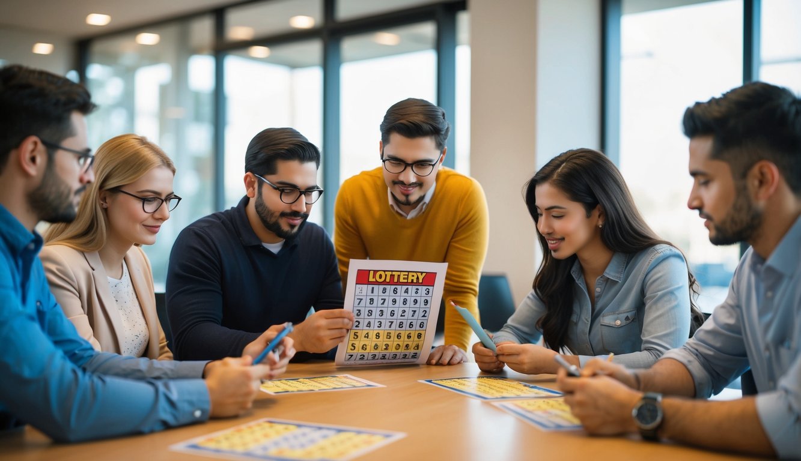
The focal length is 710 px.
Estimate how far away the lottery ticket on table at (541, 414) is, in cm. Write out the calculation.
Opposite edges: (491, 402), (581, 427)
Actual size ≈ 20.9 cm
Apparent size = sqrt((581 - 491)^2 + (427 - 402)^2) = 93 px
Distance from the camera = focal length * actual size / apparent size = 710 * 20.9 / 93 = 159.6 cm
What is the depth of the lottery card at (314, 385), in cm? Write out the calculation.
Opposite edges: (261, 390), (373, 382)
Actual size ≈ 29.9 cm
Apparent size = sqrt((373 - 261)^2 + (390 - 382)^2) = 112 px
Distance from the camera = focal length * actual size / apparent size = 710 * 29.9 / 112 = 189.5 cm
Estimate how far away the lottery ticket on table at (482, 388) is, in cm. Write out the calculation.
Opposite edges: (420, 381), (561, 395)
Actual size ≈ 37.2 cm
Apparent size = sqrt((561 - 420)^2 + (395 - 381)^2) = 142 px
Distance from the camera = focal length * actual size / apparent size = 710 * 37.2 / 142 = 186.0 cm
